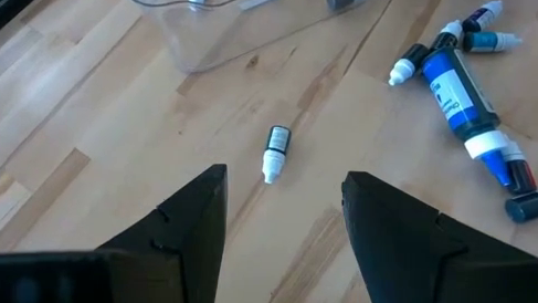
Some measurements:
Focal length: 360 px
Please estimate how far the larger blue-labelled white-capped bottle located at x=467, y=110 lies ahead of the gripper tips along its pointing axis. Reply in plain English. For the fingertips to be even with the larger blue-labelled white-capped bottle located at x=467, y=110, the arm must advance 0.174 m.
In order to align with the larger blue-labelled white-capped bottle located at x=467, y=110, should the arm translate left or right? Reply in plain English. From the hand's current position, the larger blue-labelled white-capped bottle located at x=467, y=110 is to the right.
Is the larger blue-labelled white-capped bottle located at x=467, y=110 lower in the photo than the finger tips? No.
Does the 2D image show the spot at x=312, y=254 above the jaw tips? No.
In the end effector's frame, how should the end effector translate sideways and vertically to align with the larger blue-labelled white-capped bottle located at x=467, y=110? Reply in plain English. In gripper coordinates, pointing the fingers straight at the larger blue-labelled white-capped bottle located at x=467, y=110 calls for a shift of 0.159 m right and 0.034 m down.
